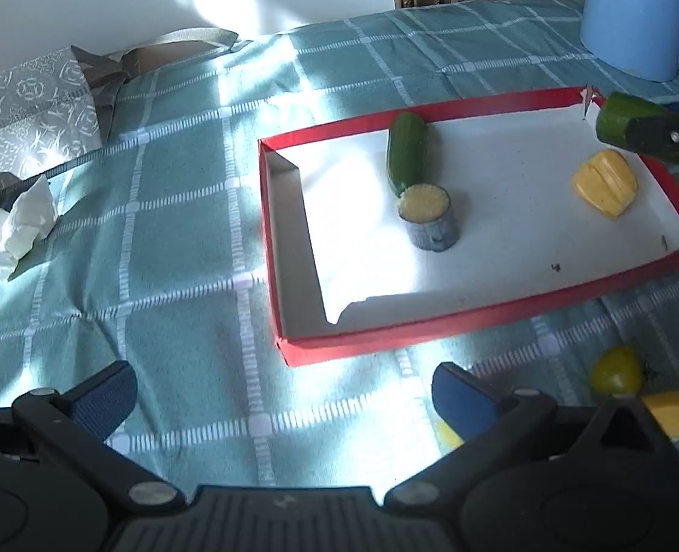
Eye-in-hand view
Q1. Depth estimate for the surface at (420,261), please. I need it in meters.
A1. Close to 0.296 m.

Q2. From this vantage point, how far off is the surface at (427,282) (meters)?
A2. Estimated at 0.286 m.

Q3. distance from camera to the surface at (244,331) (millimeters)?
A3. Roughly 279 mm from the viewpoint.

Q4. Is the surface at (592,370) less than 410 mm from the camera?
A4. Yes.

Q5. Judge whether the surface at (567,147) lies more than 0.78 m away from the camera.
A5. No.

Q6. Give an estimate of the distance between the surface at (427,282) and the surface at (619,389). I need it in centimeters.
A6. Estimated: 14.0 cm.

